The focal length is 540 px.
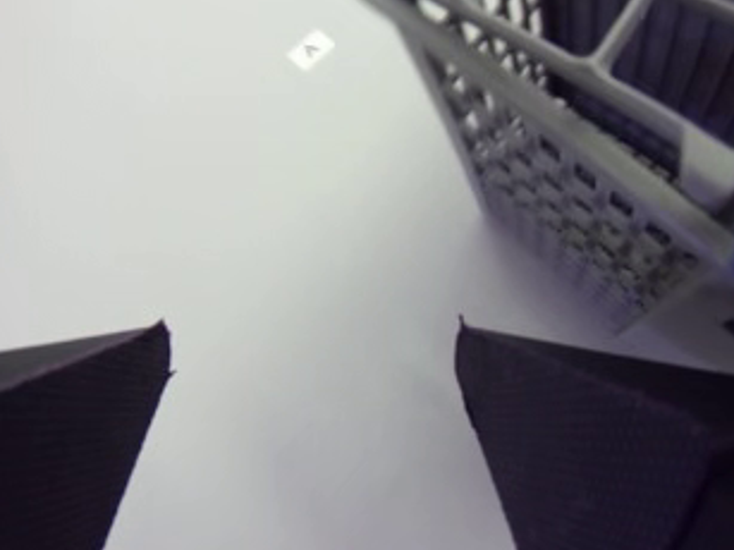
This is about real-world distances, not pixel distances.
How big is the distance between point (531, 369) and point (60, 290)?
23.4cm

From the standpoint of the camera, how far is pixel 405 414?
17.6 cm

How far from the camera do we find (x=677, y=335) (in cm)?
14.9

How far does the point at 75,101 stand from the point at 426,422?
0.254 metres

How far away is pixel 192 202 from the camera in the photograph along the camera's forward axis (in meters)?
0.222

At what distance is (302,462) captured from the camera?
0.601 feet

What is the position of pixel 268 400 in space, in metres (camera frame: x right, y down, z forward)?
(-0.035, 0.046, 0.192)

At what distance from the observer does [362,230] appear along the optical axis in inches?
7.67

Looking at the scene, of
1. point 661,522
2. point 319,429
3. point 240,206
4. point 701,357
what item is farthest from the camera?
point 240,206

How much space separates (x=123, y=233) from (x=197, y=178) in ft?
0.150

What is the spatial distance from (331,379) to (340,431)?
19 millimetres

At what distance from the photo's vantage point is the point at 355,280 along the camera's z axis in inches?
7.55

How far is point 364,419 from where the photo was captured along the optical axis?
18.0cm

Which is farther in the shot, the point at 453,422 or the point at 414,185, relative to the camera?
the point at 414,185

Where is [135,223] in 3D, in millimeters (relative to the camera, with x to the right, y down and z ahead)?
(-105, -22, 230)

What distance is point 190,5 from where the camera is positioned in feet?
0.831

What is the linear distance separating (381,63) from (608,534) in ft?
0.628

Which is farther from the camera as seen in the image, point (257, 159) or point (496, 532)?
point (257, 159)

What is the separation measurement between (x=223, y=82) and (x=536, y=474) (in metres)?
0.215

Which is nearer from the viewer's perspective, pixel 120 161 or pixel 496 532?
pixel 496 532

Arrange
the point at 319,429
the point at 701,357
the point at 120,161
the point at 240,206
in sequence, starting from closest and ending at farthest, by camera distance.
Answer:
the point at 701,357
the point at 319,429
the point at 240,206
the point at 120,161

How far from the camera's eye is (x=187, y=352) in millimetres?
207

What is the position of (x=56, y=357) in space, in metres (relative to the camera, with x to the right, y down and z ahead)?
(-0.045, 0.013, 0.069)
